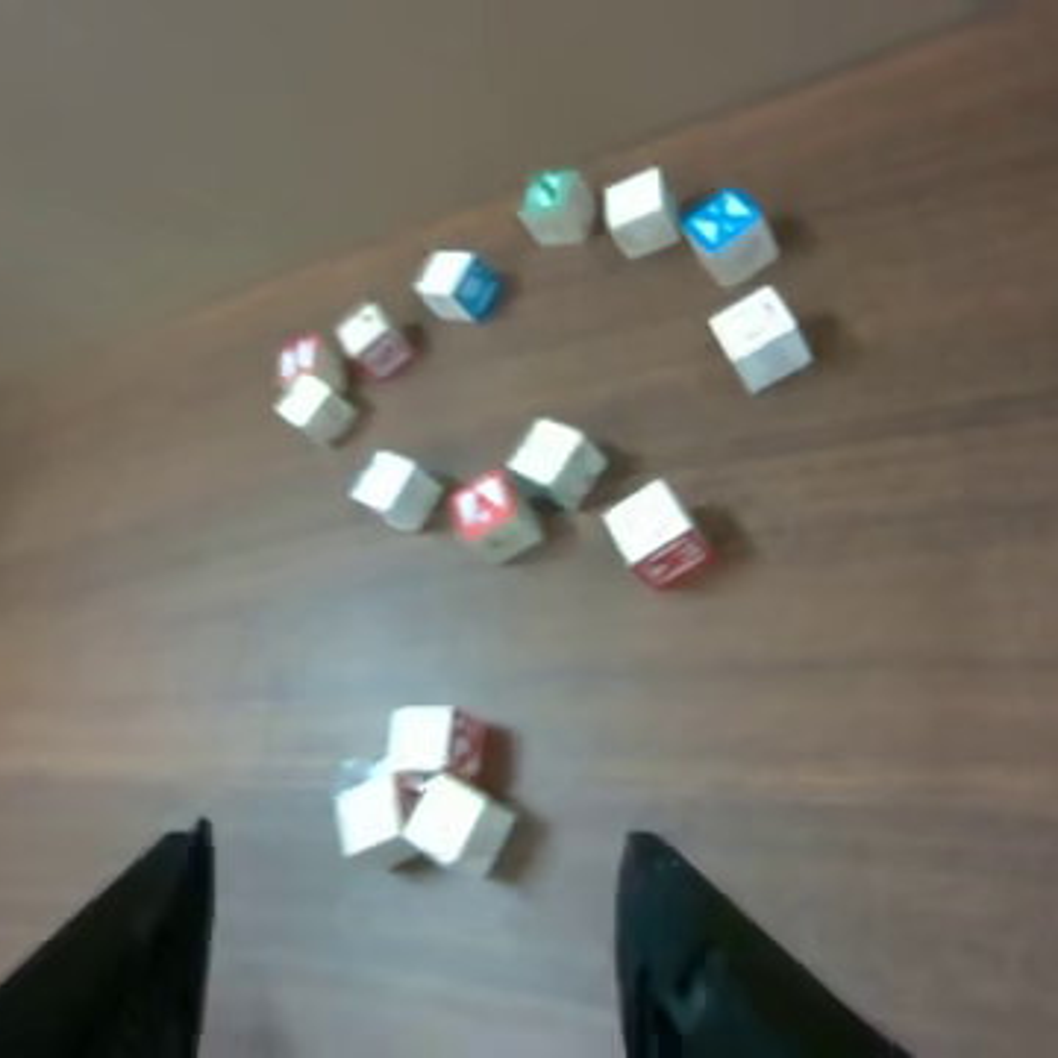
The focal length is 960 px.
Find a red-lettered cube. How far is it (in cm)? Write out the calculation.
Location: (653, 533)
Edges: (632, 497), (682, 577)
Span in pixels = √((682 − 632)² + (577 − 497)²) = 94 px
Physical span ≈ 4.1 cm
Distance from the camera = focal length × physical span ÷ span in pixels = 960 × 4.1 ÷ 94 = 41.9 cm
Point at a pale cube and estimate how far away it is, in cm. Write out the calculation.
Location: (759, 336)
Edges: (739, 300), (783, 377)
Span in pixels = √((783 − 739)² + (377 − 300)²) = 89 px
Physical span ≈ 3.9 cm
Distance from the camera = focal length × physical span ÷ span in pixels = 960 × 3.9 ÷ 89 = 42.1 cm
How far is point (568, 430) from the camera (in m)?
0.45
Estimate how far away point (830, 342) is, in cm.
42.6
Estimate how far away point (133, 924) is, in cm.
7.2
